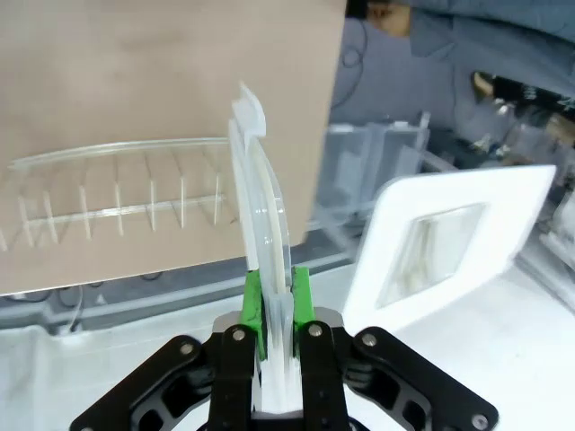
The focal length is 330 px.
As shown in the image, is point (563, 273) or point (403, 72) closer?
point (403, 72)

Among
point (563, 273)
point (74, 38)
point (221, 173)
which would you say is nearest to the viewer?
point (74, 38)

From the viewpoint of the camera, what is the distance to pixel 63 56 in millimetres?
278

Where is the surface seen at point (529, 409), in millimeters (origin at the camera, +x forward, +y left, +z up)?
(1209, -1301, -1024)

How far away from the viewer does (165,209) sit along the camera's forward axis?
442 mm

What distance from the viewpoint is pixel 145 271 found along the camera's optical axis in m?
0.48

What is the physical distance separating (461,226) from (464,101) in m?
1.38

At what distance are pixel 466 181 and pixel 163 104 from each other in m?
0.76

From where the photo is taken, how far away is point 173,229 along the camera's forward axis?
1.517ft

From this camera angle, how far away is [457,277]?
3.599 ft

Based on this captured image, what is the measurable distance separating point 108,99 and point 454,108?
2057 millimetres

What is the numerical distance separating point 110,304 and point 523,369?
2.39m

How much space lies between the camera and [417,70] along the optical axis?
5.157ft

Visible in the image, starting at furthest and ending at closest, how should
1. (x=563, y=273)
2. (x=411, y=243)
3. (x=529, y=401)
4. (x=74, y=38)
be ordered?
(x=563, y=273), (x=529, y=401), (x=411, y=243), (x=74, y=38)

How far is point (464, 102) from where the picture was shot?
1845 mm

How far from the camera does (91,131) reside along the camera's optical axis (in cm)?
34.2

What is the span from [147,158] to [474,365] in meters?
1.87

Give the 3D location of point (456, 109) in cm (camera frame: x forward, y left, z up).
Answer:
(185.6, -108.3, 73.4)

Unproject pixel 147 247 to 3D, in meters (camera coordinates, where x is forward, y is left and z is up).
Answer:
(0.458, 0.216, -0.039)

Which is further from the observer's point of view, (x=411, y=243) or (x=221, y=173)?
(x=411, y=243)

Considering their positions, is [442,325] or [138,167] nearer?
[138,167]

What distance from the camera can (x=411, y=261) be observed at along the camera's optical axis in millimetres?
867

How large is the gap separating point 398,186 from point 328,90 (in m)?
0.30
